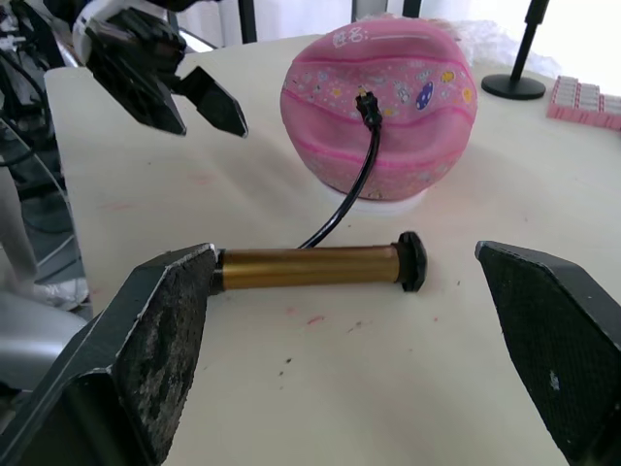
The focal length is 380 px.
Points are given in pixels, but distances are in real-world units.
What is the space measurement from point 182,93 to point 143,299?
0.928 feet

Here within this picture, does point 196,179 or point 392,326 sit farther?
point 196,179

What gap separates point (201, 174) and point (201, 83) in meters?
0.139

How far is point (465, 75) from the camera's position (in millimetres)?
304

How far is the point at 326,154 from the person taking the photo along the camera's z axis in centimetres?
33.4

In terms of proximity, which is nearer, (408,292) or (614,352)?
(614,352)

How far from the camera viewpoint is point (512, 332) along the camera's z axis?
86 mm

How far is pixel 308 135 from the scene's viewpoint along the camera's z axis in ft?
1.128

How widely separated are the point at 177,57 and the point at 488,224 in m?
0.304

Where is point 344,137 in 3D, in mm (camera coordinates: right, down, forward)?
(30, -84, 340)

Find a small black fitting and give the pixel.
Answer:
[366,100]

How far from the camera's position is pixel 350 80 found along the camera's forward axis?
36.3 centimetres

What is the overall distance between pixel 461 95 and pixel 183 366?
0.983ft

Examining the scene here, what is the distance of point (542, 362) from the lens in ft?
0.245

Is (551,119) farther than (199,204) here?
Yes

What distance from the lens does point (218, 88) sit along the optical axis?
30.4cm

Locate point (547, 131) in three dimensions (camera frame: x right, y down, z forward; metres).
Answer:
(0.321, -0.134, 0.507)

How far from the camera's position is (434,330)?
265 mm
